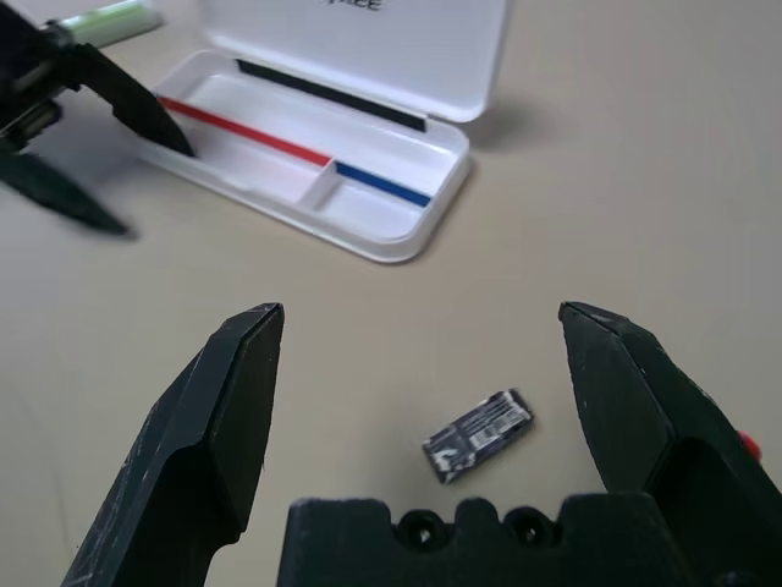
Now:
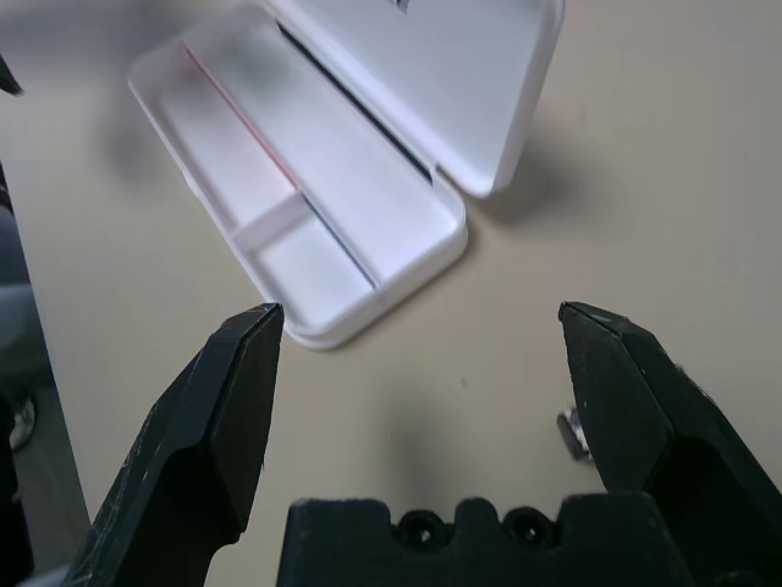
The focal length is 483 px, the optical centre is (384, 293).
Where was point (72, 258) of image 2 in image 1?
out of view
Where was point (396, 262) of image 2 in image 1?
hidden
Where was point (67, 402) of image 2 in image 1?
out of view
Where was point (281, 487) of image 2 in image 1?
hidden
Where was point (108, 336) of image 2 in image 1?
out of view
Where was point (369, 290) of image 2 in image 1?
hidden
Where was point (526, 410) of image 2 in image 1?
[399, 452]
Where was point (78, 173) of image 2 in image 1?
out of view
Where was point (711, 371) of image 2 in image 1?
[548, 395]
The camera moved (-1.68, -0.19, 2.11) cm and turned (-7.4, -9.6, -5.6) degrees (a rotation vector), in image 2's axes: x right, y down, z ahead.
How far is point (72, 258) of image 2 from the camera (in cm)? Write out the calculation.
Match in image 1: out of view, so can't triangulate
Depth ≈ 23.8 cm
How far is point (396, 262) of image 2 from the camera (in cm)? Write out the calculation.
Match in image 1: hidden, so can't triangulate
Depth ≈ 19.5 cm
